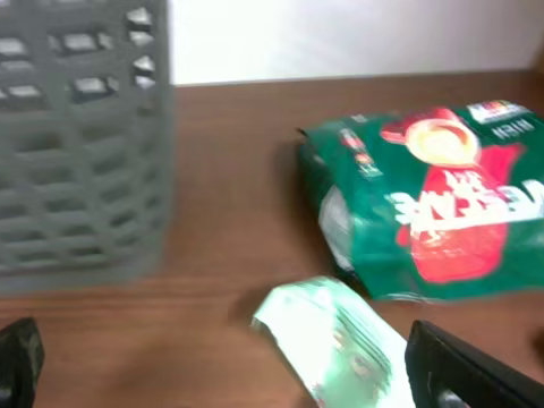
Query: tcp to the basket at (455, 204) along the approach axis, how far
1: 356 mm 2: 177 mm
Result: 2: 177 mm
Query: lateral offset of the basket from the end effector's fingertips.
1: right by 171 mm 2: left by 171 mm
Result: 1: right by 171 mm
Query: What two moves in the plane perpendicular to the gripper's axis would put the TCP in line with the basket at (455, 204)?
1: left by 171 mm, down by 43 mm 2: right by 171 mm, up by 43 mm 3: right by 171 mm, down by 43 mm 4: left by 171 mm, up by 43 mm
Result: 3: right by 171 mm, down by 43 mm
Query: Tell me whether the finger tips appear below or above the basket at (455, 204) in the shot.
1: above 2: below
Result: 2: below
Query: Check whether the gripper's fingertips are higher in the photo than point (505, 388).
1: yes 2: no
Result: 1: yes
